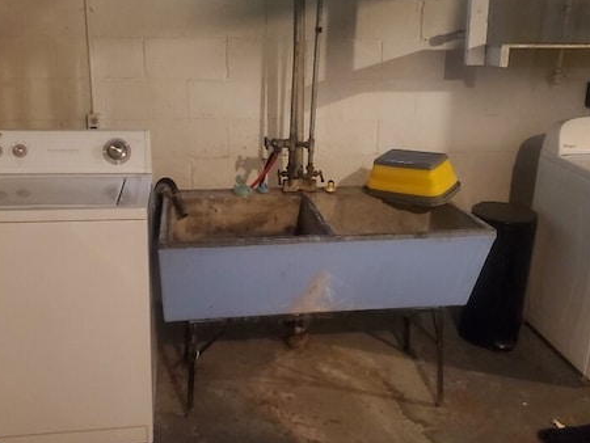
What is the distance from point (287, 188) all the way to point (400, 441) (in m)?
1.05

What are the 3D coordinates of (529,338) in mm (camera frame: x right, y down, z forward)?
(1061, 531, 2797)

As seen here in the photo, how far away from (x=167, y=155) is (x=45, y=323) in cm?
98

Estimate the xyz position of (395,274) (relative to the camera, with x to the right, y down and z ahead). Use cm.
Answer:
(34, 18, 210)

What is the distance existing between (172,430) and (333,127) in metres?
1.39

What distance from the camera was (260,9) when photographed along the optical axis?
8.29 ft

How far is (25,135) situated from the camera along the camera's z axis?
2.19m

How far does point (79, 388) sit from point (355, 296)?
0.93 metres

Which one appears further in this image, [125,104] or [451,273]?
[125,104]

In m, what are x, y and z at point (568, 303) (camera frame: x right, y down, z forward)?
(1.13, 0.34, 2.53)

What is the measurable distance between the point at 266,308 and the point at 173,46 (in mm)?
1157

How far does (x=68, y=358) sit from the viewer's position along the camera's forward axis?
6.40 ft

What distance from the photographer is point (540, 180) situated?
2683 mm

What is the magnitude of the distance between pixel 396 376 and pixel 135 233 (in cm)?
125

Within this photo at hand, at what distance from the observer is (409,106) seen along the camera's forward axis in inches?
108

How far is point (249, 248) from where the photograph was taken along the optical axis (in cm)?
193

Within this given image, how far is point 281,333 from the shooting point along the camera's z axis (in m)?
2.81

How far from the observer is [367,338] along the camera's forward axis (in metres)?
2.79

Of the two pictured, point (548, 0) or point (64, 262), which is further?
point (548, 0)

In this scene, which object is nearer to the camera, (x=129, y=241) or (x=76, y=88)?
(x=129, y=241)

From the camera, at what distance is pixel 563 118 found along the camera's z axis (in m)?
2.88
